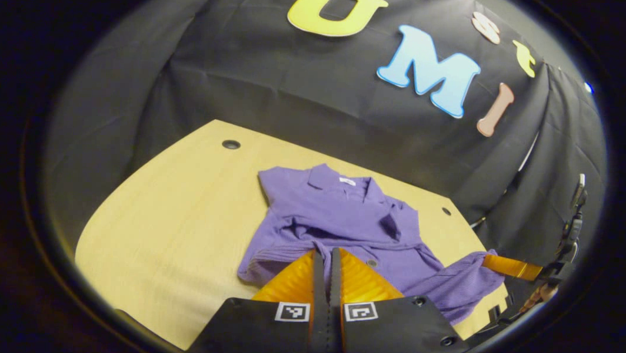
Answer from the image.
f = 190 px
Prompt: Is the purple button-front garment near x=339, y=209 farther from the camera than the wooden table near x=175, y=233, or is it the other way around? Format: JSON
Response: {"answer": "purple button-front garment"}

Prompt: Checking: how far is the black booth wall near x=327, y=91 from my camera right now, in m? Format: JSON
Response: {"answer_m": 0.535}

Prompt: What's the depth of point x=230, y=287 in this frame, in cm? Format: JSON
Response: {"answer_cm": 21.3}

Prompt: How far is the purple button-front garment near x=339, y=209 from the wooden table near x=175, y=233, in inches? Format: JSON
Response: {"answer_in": 13.9}

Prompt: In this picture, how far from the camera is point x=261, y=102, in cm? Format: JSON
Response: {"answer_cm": 57.9}

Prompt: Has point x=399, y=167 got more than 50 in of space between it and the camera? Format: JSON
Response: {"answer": false}

